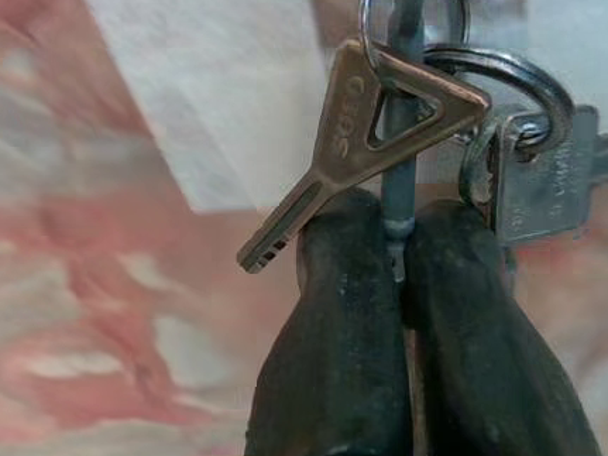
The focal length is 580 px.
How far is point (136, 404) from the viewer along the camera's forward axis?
19.4 centimetres

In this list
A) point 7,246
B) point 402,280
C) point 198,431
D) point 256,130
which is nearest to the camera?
point 402,280

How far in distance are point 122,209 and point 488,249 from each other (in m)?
0.086

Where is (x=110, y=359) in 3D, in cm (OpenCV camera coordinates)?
(-5.6, 3.8, 17.5)

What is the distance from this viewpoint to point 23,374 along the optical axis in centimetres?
18.0

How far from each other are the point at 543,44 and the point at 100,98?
83mm

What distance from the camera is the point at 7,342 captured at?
0.550 ft

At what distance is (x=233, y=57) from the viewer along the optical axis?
104mm

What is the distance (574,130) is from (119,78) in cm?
8.4

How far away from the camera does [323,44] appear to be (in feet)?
0.323

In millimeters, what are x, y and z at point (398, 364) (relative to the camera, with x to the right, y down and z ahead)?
(11, 15, 63)

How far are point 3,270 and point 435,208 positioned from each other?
0.362 ft

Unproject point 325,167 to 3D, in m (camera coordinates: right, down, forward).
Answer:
(0.004, -0.011, 0.099)

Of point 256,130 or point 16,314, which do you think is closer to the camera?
point 256,130

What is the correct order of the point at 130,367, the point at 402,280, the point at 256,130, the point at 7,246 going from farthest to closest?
the point at 130,367 → the point at 7,246 → the point at 256,130 → the point at 402,280

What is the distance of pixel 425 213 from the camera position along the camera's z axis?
0.093 metres

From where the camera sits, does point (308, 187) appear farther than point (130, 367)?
No

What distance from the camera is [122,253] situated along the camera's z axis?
0.143 m

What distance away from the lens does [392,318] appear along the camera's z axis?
0.069 meters

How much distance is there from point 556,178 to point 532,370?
1.95 inches

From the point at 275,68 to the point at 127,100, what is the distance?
0.031 meters

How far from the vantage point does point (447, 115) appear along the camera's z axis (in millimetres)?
81

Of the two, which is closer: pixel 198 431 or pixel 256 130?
pixel 256 130
